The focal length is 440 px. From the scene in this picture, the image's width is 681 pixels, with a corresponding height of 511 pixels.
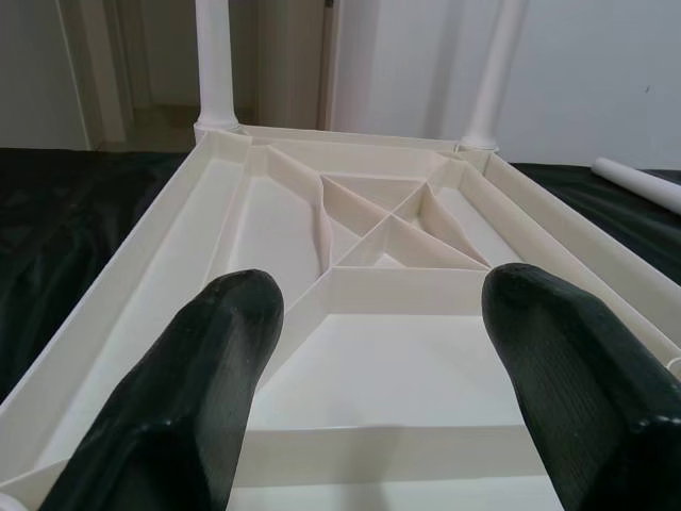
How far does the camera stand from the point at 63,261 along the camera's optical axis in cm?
31.1

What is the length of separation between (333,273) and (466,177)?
28.1 centimetres

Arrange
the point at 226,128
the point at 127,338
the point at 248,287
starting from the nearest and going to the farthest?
the point at 248,287, the point at 127,338, the point at 226,128

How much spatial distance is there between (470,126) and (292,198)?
296 mm

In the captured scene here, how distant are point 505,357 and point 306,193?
0.970ft

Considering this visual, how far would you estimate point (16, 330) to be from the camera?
23.3 centimetres

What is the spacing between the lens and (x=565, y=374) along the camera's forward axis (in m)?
0.069

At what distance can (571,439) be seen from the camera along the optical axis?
66mm

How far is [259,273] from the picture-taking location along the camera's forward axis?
0.099 metres

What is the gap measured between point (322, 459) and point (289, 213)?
0.735ft

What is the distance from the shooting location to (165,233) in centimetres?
28.7

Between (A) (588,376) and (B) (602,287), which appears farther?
(B) (602,287)

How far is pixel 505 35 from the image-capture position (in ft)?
1.569

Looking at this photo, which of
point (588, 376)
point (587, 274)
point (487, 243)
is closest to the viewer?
point (588, 376)

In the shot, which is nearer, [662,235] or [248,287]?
[248,287]

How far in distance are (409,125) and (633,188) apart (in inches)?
12.57

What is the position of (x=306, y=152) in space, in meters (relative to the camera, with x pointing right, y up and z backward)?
(-0.032, 0.099, -0.419)

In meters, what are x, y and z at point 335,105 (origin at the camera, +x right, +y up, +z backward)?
(-0.009, 0.284, -0.823)

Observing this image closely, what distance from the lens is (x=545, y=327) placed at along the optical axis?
7.4cm

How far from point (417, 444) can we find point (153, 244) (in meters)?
0.199

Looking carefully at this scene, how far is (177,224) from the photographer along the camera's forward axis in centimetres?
30.6

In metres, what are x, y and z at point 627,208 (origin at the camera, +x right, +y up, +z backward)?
(0.331, 0.054, -0.491)

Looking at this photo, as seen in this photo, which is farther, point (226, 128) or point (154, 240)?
point (226, 128)
